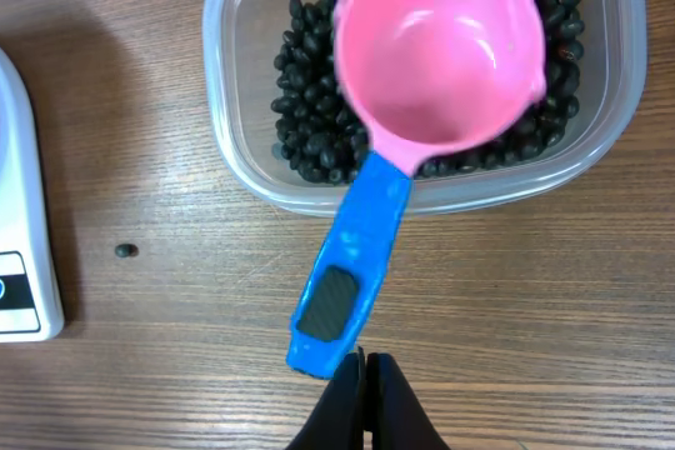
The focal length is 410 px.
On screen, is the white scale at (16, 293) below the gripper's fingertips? No.
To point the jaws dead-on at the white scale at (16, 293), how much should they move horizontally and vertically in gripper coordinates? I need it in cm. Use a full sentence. To line the gripper up with the white scale at (16, 293) in its own frame, it should move 23.1 centimetres left and 7.8 centimetres down.
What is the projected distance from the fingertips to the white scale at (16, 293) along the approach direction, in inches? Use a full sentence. In the pointing direction, the distance still to close between the jaws and the white scale at (16, 293) is 5.7 inches.
